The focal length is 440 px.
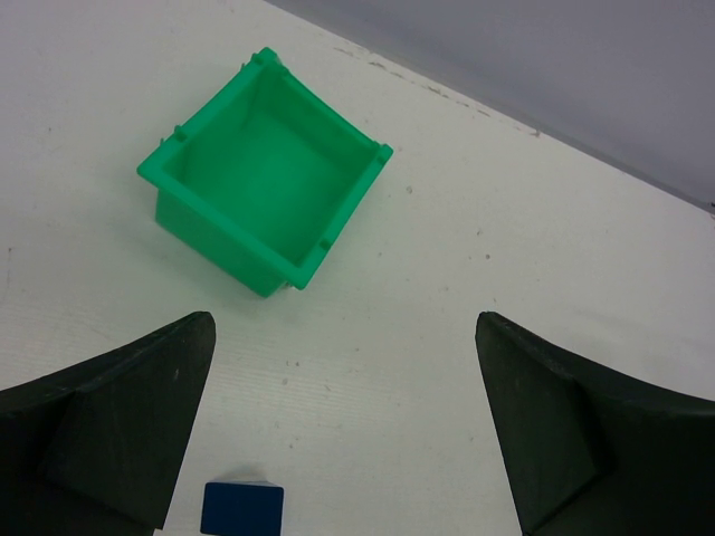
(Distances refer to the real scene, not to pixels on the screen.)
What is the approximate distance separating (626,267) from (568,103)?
232 mm

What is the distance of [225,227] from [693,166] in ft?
2.423

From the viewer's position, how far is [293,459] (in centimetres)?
31.3

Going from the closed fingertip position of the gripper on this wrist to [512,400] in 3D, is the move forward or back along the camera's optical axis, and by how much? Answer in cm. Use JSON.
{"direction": "back", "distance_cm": 3.2}

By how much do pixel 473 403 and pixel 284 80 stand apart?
1.072ft

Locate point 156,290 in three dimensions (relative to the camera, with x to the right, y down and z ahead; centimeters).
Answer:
(-14.8, 1.4, 30.9)

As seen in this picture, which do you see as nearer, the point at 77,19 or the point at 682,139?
the point at 77,19

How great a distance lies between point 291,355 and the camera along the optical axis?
33.7 centimetres

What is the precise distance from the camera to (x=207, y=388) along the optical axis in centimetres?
30.3

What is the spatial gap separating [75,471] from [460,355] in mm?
362

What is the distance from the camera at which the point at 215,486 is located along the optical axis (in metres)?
0.280

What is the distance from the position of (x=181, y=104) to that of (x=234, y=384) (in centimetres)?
23.6

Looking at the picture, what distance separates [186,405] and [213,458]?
19.2 cm

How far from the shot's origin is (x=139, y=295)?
0.993 ft

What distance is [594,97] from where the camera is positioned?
1.859 feet

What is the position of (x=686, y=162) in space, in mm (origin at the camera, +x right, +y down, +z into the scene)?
(499, -169, 667)

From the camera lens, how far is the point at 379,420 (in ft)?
1.155

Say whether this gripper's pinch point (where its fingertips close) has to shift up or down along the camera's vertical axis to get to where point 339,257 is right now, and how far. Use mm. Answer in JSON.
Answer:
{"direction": "up", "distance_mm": 37}

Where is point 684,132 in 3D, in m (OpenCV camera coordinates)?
(0.453, -0.197, 0.610)

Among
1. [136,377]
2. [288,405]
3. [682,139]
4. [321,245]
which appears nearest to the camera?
[136,377]

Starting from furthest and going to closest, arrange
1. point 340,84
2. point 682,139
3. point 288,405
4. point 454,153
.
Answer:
1. point 682,139
2. point 454,153
3. point 340,84
4. point 288,405

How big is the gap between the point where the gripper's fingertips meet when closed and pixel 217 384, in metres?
0.194

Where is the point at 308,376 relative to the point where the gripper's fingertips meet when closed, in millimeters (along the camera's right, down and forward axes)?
(-35, 57, 190)

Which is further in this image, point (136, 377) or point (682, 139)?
point (682, 139)

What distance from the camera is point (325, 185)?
398 millimetres

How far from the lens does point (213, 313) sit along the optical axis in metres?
0.322

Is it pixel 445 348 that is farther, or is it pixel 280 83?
pixel 445 348
